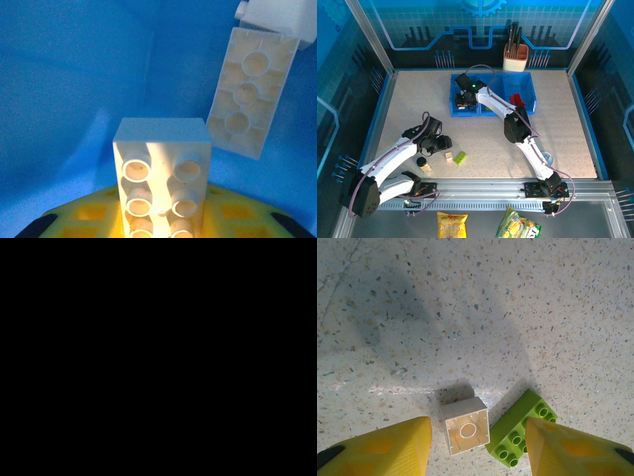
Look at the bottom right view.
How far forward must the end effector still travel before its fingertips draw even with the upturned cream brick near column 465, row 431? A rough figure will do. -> About 3 centimeters, forward only.
